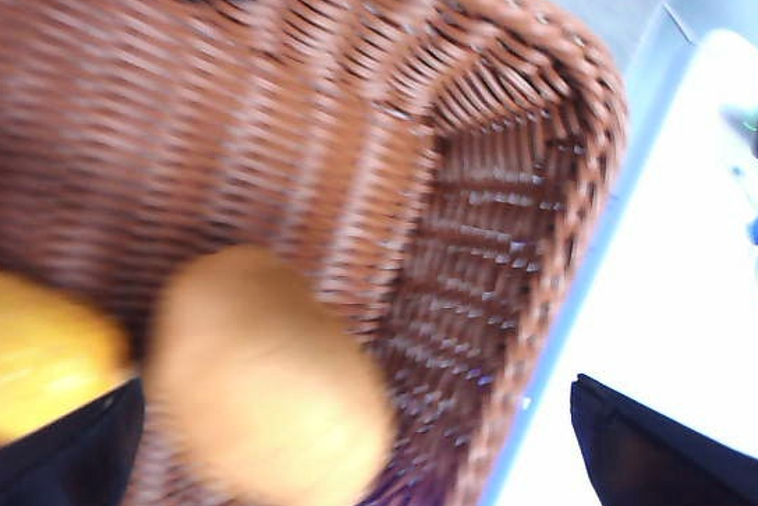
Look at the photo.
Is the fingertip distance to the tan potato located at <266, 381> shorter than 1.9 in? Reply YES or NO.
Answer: NO
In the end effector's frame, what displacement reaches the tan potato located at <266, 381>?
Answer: left by 1.2 in, down by 1.4 in, forward by 2.6 in
